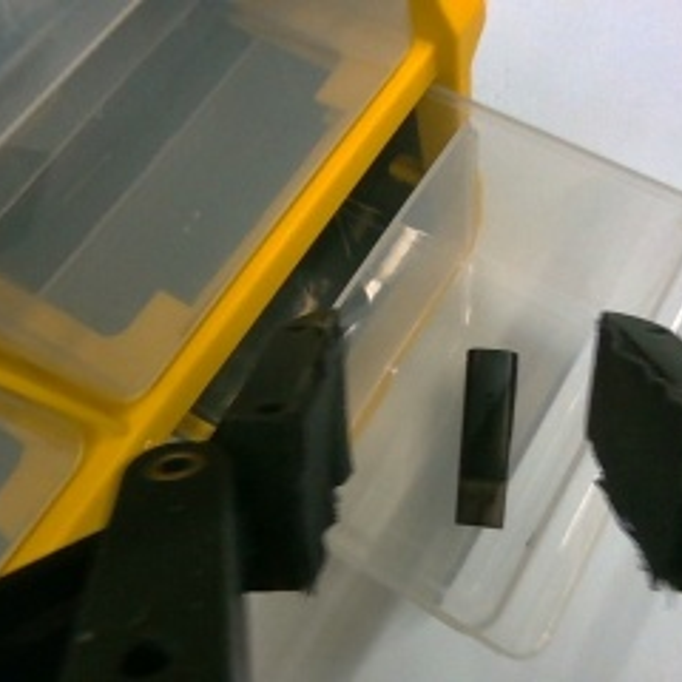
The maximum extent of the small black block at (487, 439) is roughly 58 millimeters.
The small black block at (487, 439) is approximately 16 millimeters in width.
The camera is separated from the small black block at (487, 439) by 206 millimeters.
